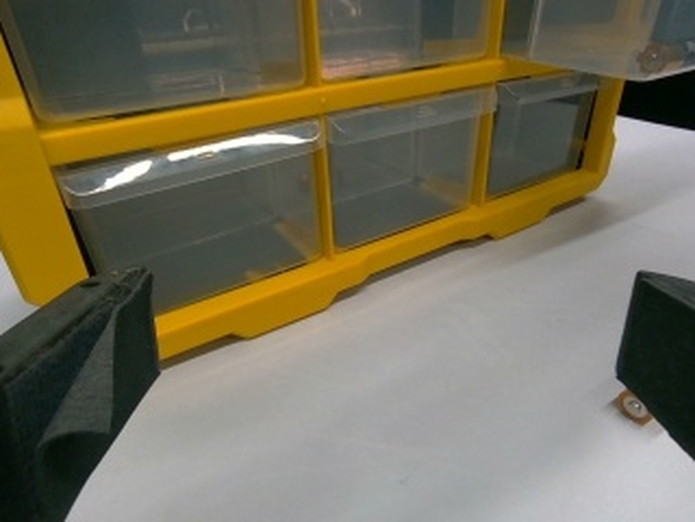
Quick one: pixel 326,138 or pixel 587,473, which is farther out from the camera?
pixel 326,138

Judging from the image, how far is pixel 485,457 from pixel 326,138? No need to be exact.
0.16 m

How far back from the lens is pixel 533,375? No need to be exact.
0.22 m

What depth would a depth sensor at the camera report for pixel 157,222? No need to be exact.
0.21 m

